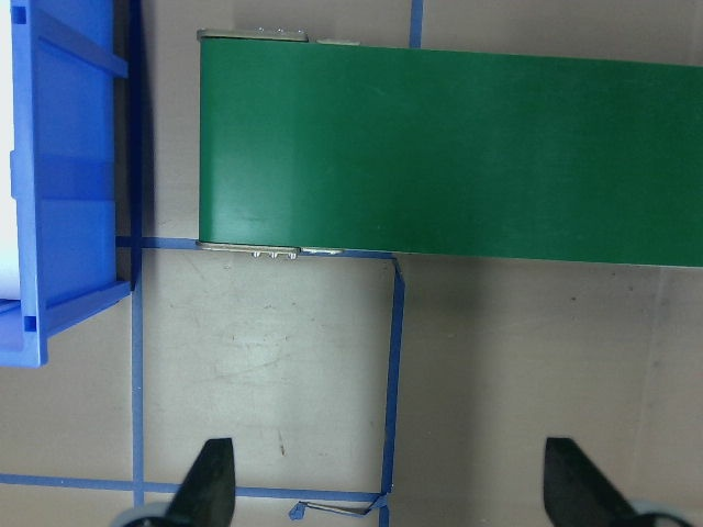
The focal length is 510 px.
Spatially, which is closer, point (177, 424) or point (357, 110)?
point (357, 110)

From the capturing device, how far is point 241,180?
15.05 inches

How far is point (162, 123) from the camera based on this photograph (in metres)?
0.44

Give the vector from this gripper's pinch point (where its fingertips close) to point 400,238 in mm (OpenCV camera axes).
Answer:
(22, -78, 225)

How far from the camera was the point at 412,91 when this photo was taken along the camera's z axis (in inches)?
14.71

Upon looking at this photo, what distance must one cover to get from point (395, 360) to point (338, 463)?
115 millimetres

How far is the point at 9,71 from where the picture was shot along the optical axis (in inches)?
15.97

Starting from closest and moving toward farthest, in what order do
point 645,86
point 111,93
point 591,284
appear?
point 645,86 < point 111,93 < point 591,284

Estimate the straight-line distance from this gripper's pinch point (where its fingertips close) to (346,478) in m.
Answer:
0.36

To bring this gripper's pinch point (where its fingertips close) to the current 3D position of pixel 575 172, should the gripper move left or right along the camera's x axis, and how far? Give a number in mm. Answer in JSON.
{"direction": "right", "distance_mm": 153}

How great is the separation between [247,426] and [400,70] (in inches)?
13.45

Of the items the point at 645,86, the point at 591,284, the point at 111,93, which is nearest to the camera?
the point at 645,86

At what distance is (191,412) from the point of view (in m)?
0.48

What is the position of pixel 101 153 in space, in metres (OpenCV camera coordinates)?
(-0.208, -0.093, 0.419)

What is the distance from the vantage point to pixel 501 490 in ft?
1.61

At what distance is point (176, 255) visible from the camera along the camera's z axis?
459 mm

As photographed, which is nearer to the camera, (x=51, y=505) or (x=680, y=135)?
(x=680, y=135)

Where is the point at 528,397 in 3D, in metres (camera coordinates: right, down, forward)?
(0.164, 0.124, 0.478)

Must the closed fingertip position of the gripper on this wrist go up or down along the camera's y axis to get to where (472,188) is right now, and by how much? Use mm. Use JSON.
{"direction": "up", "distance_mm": 116}

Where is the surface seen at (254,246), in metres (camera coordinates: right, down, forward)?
(-0.076, -0.015, 0.388)

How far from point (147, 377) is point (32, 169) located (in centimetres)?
22.9

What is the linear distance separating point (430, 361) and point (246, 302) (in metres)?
0.18

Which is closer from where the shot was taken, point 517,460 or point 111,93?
point 111,93

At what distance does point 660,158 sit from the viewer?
381 millimetres

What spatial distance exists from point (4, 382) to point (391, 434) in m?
0.37

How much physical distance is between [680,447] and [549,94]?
0.36 meters

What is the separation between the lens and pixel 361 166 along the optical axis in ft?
1.25
